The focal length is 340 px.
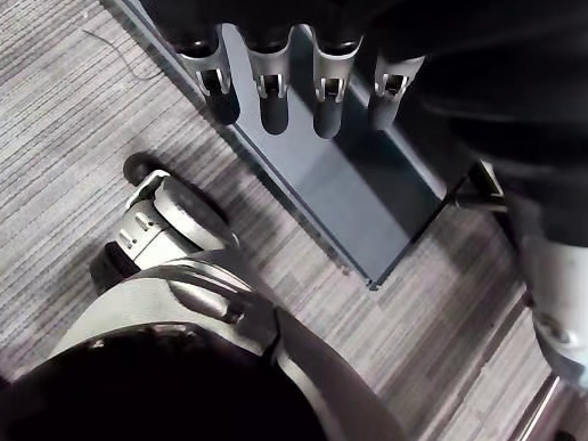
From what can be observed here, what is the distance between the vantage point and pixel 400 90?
0.134 m

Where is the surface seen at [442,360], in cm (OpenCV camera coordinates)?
(37.0, 34.7, 84.6)

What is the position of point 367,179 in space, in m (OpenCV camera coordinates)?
(0.121, -0.067, 0.556)

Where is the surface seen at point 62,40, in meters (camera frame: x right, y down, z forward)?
(-0.326, -0.255, 0.506)

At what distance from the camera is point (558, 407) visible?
1.022m

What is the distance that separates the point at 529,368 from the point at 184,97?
1152mm

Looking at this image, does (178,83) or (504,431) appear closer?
(178,83)

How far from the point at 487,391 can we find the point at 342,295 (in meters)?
0.560

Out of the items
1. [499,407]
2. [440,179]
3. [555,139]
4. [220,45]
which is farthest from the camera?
[499,407]

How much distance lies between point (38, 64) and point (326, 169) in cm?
43.0

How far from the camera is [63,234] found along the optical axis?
1.746 feet

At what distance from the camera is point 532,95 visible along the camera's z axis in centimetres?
5.7

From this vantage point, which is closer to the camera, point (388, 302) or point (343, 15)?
point (343, 15)

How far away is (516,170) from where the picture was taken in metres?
0.072

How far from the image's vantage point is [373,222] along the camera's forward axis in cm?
56.6

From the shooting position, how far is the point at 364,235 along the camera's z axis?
0.562 meters

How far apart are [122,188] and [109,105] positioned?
0.125 meters

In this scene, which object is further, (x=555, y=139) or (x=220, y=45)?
(x=220, y=45)

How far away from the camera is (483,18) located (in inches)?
2.03

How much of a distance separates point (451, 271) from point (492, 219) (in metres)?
0.183

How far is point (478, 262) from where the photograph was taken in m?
0.857

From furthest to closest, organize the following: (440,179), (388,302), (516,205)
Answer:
(388,302) → (440,179) → (516,205)

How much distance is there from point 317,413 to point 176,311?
0.086 meters
